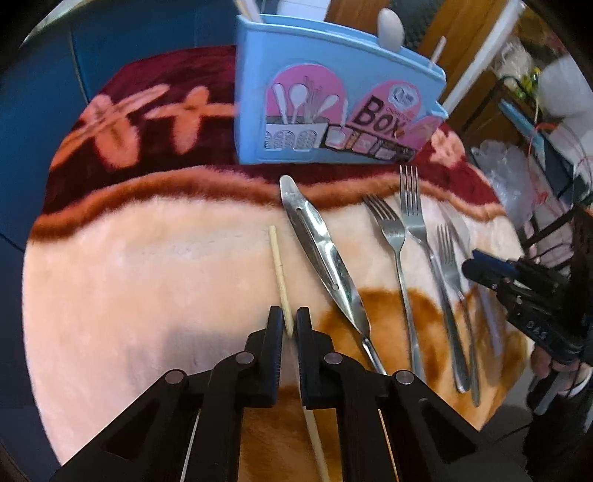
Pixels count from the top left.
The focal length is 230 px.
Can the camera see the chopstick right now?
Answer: yes
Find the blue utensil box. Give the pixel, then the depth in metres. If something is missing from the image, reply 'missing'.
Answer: (334, 100), 0.121 metres
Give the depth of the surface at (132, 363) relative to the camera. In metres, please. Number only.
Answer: 0.096
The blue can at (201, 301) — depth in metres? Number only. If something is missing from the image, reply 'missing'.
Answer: missing
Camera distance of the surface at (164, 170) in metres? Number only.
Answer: 0.148
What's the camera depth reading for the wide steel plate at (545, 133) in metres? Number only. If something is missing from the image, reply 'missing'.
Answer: missing
